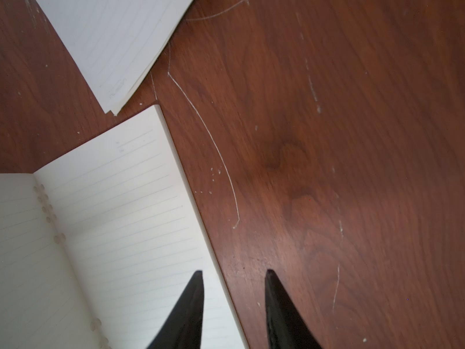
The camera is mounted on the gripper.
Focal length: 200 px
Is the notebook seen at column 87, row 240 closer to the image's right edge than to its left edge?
no
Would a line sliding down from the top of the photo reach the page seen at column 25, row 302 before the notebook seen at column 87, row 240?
no
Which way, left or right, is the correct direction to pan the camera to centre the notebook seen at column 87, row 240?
left
